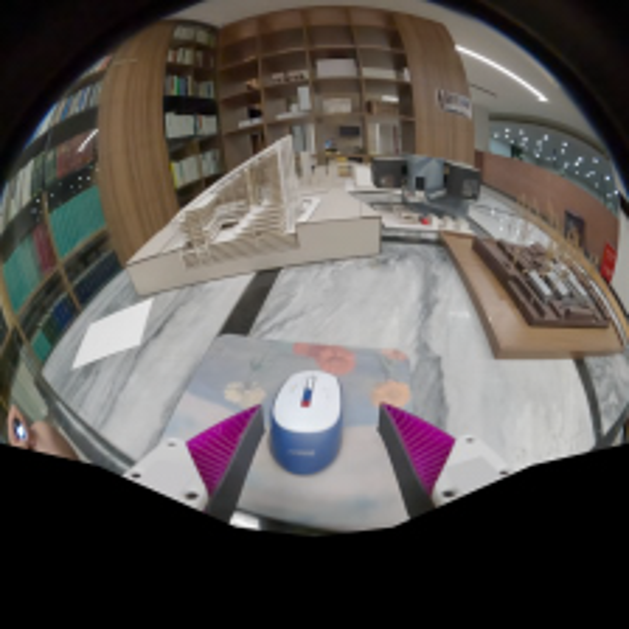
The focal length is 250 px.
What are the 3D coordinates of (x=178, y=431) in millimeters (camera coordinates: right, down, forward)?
(-149, 127, 214)

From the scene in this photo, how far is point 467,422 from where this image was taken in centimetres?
19.9

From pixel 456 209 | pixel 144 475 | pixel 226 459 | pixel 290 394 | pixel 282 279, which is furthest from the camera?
pixel 456 209

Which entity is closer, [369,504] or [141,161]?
[369,504]

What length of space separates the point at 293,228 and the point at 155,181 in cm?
170.1

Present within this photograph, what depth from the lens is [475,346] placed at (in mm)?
279

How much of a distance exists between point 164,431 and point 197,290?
0.977 feet

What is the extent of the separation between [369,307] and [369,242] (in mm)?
174

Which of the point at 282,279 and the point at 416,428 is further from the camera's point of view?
the point at 282,279

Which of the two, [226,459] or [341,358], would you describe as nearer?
[226,459]

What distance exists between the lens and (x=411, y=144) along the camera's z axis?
6.994ft

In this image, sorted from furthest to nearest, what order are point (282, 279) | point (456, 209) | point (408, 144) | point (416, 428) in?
point (408, 144) > point (456, 209) > point (282, 279) > point (416, 428)

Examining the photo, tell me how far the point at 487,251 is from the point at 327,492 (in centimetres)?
52.8

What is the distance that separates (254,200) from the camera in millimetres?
483

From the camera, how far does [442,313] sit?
0.338 meters

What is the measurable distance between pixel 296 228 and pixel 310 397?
1.072ft

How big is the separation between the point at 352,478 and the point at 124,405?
0.957ft

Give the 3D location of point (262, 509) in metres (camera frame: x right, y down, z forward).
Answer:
(-0.044, 0.166, 0.153)

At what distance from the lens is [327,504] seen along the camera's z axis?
0.517 feet

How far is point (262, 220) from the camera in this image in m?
0.431

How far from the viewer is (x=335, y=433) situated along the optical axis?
0.186 metres

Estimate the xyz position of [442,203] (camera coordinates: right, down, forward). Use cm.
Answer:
(36.5, -31.6, 58.3)

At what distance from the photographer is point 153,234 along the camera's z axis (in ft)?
4.724
